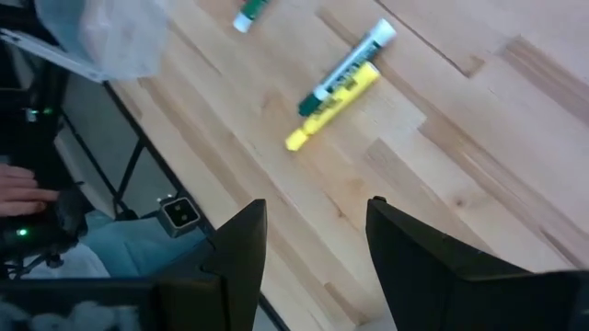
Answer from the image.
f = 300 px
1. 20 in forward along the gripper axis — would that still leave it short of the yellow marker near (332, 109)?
No
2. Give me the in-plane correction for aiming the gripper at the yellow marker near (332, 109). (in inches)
Shift 1.2 in to the right and 0.0 in up.
